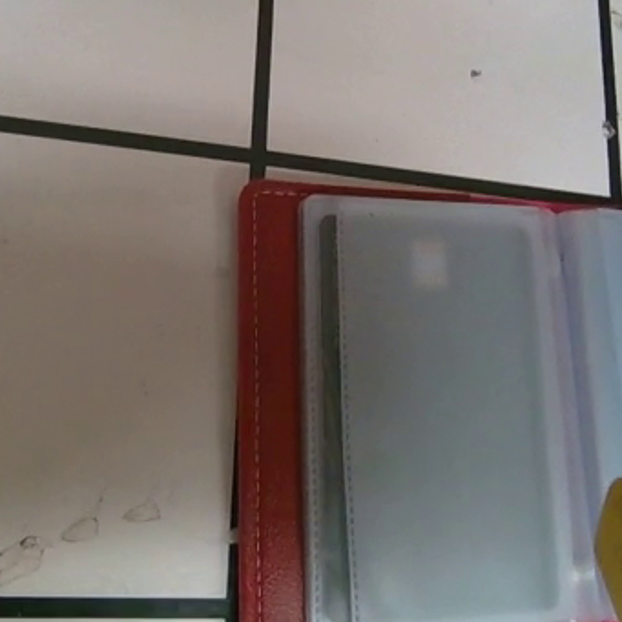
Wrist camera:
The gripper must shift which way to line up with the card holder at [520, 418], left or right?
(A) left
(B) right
B
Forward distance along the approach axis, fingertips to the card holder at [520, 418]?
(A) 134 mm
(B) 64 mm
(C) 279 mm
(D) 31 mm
B
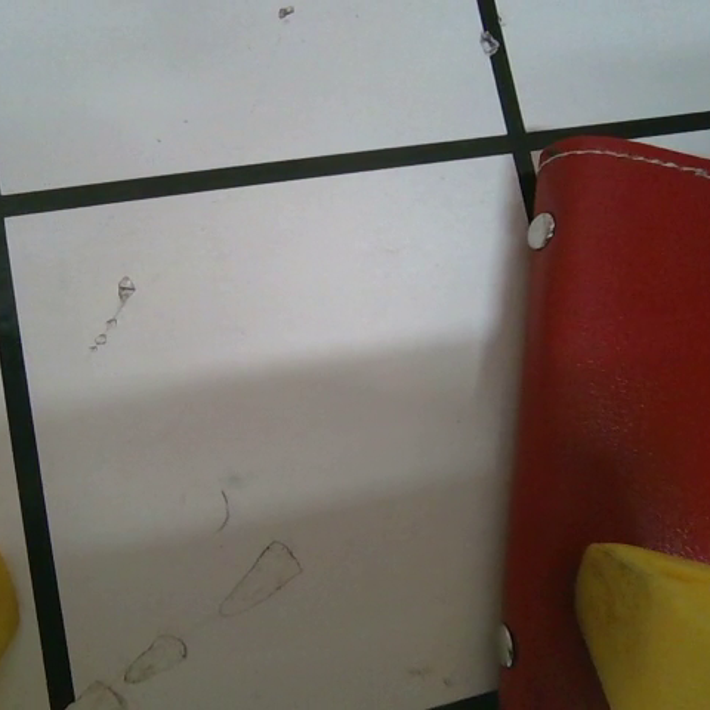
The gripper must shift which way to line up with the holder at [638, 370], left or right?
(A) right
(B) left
A
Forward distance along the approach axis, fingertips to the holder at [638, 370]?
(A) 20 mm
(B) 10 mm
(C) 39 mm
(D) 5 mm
A
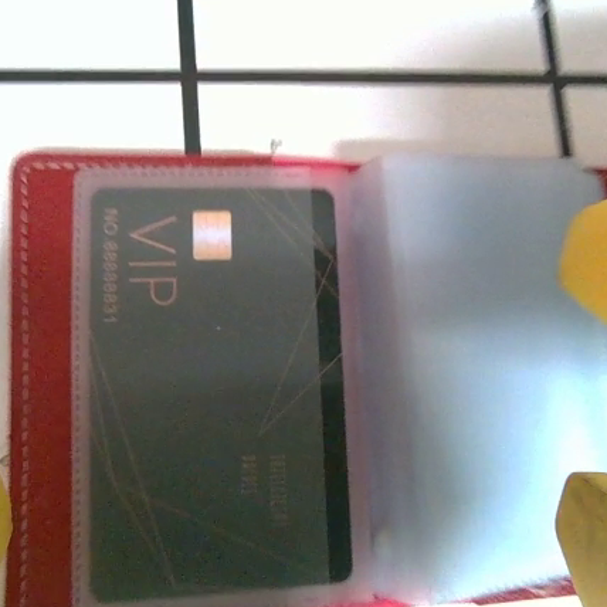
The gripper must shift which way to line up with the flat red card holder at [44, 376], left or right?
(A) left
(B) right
A
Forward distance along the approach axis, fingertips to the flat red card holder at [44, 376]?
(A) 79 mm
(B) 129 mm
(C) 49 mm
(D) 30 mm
D
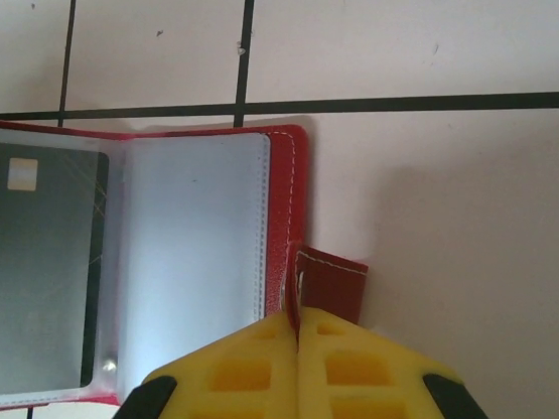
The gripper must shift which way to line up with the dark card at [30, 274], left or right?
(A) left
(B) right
A
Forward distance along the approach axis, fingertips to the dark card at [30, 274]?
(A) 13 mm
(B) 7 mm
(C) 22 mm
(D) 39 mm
D
